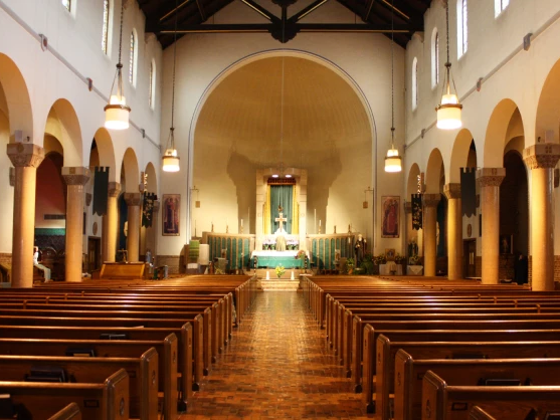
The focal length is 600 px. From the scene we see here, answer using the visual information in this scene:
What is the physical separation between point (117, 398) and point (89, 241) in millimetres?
20957

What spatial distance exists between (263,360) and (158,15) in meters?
18.0

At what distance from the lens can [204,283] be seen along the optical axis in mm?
14228

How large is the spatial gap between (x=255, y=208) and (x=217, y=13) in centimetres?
907

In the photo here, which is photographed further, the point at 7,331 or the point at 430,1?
the point at 430,1

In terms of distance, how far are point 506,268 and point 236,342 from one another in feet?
48.0

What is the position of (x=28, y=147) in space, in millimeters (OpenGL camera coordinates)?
(-5281, 1320, -12661)

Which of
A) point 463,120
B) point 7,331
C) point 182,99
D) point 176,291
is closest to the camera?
point 7,331

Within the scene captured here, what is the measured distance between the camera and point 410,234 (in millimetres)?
24855

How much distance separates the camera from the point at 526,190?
68.7 feet

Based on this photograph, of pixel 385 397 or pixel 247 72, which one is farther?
pixel 247 72

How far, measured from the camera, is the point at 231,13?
24689 mm

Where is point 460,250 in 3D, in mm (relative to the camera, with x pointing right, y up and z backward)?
(5619, -1264, -18698)

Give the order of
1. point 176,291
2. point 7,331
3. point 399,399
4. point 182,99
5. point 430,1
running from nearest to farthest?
point 399,399
point 7,331
point 176,291
point 430,1
point 182,99

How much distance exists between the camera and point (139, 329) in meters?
5.19

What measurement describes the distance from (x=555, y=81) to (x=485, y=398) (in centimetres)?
1041

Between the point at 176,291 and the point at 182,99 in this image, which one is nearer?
the point at 176,291

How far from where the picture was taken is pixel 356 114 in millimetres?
26622

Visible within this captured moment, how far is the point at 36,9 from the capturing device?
41.3 ft

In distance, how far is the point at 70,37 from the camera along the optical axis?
578 inches

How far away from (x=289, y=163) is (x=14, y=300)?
847 inches

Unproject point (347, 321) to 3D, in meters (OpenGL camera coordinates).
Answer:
(0.79, -1.30, -7.07)

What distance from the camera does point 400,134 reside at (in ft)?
81.4
